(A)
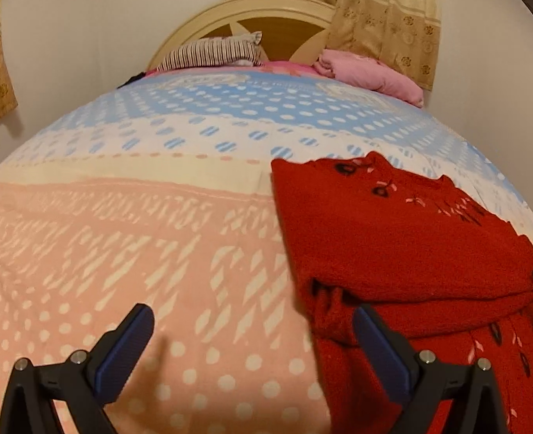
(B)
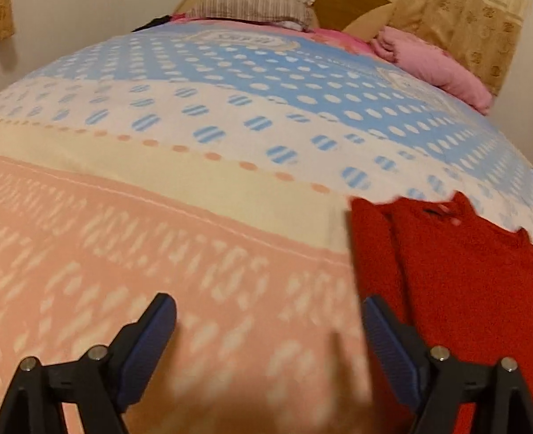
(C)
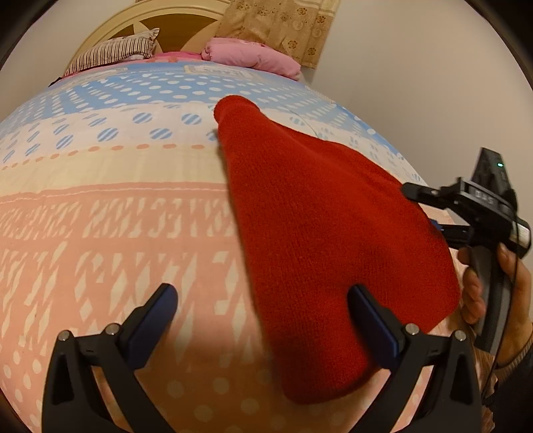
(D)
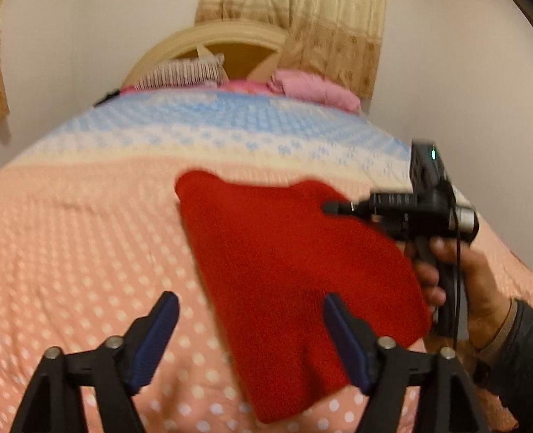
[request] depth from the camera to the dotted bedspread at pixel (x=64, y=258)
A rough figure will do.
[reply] 19 centimeters
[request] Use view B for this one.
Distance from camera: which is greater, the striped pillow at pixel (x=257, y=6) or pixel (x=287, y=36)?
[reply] The striped pillow at pixel (x=257, y=6)
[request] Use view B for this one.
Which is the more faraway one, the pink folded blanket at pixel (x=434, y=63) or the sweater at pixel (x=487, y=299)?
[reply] The pink folded blanket
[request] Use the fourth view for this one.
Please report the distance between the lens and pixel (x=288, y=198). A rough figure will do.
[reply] 28 centimeters
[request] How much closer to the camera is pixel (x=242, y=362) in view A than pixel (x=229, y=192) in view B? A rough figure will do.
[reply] 9 centimeters
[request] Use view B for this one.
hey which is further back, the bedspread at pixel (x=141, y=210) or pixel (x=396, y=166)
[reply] Pixel (x=396, y=166)
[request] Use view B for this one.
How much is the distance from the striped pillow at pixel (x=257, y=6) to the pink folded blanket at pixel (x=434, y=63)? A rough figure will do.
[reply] 85 centimeters
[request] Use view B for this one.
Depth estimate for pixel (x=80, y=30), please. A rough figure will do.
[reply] 108 centimeters
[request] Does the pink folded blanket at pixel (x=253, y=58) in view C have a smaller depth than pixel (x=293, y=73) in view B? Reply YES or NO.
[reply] NO
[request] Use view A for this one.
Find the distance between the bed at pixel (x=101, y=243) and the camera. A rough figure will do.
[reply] 17 centimeters
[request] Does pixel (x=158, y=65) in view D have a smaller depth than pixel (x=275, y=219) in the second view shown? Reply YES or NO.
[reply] NO
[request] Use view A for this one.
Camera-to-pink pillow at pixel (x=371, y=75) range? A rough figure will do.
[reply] 95 centimeters
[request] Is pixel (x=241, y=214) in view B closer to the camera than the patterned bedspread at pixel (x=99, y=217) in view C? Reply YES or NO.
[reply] NO
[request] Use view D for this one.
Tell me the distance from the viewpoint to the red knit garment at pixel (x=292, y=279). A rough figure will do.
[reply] 17 centimeters
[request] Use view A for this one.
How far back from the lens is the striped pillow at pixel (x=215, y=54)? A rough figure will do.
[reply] 112 centimeters
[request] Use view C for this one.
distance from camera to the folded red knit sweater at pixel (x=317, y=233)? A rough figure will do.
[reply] 11 centimeters
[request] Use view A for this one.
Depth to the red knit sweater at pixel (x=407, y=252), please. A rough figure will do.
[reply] 17 centimeters
